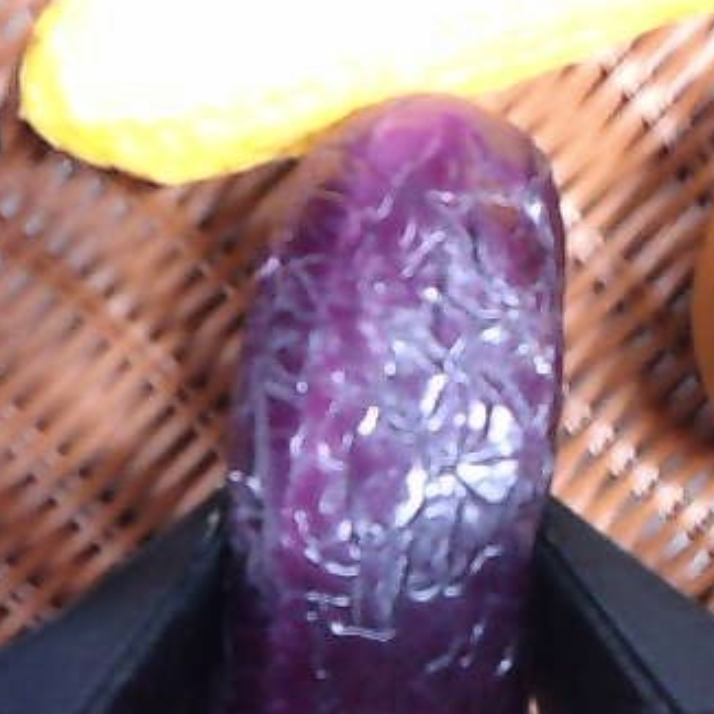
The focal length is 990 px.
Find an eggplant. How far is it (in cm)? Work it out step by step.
Location: (394, 466)
Edges: (229, 460), (548, 486)
Apparent size = sqrt((548 - 229)**2 + (486 - 460)**2) = 320 px
Physical size ~ 3.2 cm
Distance from the camera = focal length * physical size / apparent size = 990 * 3.2 / 320 = 9.9 cm
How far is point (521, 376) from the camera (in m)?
0.099
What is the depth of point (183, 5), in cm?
12.3
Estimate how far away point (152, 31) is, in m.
0.124
